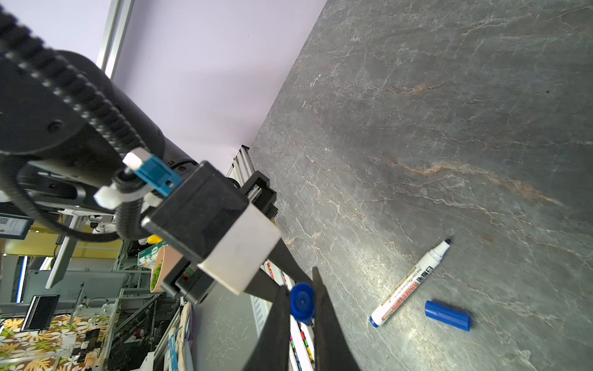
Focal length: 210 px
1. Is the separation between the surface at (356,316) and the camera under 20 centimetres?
no
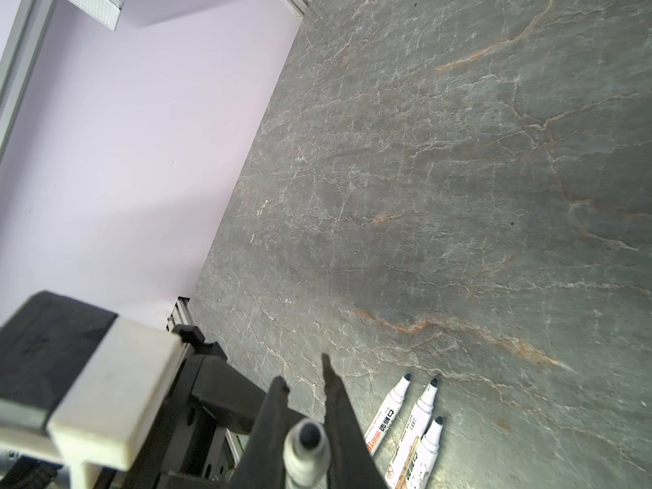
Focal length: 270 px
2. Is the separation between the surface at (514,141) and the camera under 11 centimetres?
no
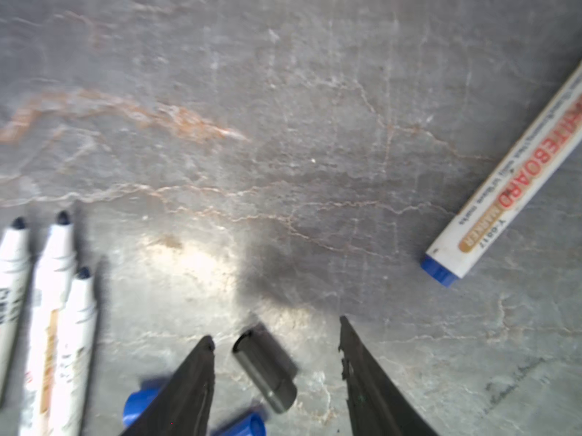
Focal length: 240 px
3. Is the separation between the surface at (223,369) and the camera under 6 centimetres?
no
